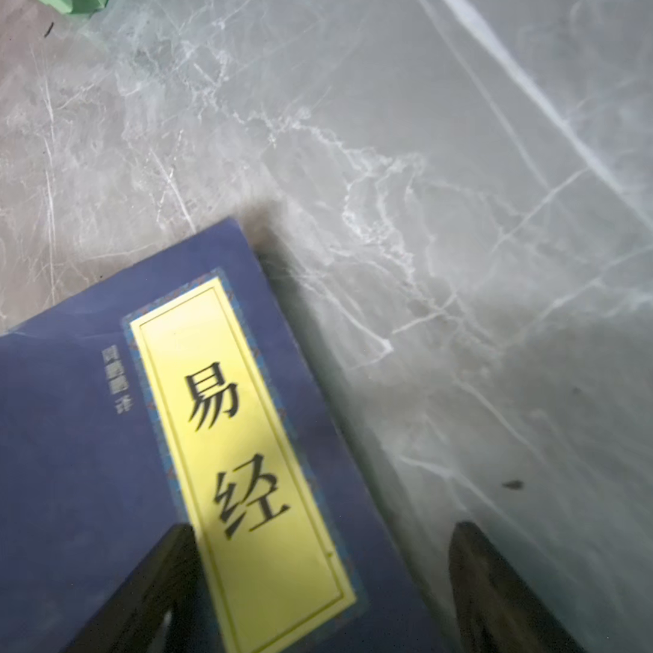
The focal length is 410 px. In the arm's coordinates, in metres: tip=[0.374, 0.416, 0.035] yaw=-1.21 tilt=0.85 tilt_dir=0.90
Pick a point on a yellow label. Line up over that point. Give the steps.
Yellow label: at (245, 464)
Where the gripper would land: (318, 544)
Gap right in the image ≈ -0.021 m
Gap up in the image ≈ 0.016 m
Image right, in the arm's axes = (cos(yaw), sin(yaw)) = (cos(-1.21), sin(-1.21)) = (0.353, -0.936)
Image up, in the arm's axes = (-sin(yaw), cos(yaw)) = (0.936, 0.353)
Move = gap right × image right + gap up × image up = -0.021 × (0.353, -0.936) + 0.016 × (0.936, 0.353) = (0.008, 0.025) m
New position = tip + move = (0.374, 0.416) + (0.008, 0.025) = (0.382, 0.441) m
Length of the move = √(0.008² + 0.025²) = 0.026 m
Lined up already (within 0.02 m)? 0.026 ≥ 0.02, so no
